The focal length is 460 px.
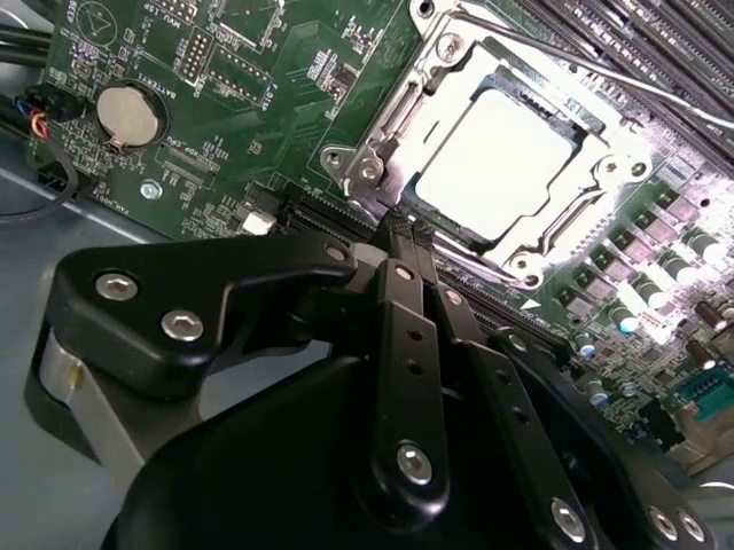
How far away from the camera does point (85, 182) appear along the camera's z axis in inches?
6.57

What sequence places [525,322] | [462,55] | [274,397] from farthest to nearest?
1. [525,322]
2. [462,55]
3. [274,397]

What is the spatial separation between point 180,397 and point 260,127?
4.36 inches

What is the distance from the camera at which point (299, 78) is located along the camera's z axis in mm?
149

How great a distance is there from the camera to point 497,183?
15.8cm

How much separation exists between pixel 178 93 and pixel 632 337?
209 mm

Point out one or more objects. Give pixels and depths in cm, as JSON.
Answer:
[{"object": "thin locking lever", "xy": [596, 70], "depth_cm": 14.4}, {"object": "cpu cover", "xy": [574, 212], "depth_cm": 16.6}, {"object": "coin battery", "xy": [130, 114], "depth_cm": 15.0}]

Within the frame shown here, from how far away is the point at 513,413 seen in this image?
8.3cm

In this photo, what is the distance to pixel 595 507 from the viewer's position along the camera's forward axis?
3.36 inches

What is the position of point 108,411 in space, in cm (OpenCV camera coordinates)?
(-3.8, 2.0, 6.6)

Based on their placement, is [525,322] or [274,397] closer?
[274,397]

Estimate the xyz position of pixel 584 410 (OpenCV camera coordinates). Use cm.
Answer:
(4.9, 3.1, 10.1)

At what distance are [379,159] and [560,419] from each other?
99 millimetres

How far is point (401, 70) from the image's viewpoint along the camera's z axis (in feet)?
0.482

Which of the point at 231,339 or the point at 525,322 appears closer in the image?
the point at 231,339

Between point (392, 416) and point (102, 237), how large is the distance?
0.143 metres

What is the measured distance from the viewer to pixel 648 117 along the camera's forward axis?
0.153 meters

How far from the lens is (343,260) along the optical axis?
0.367ft
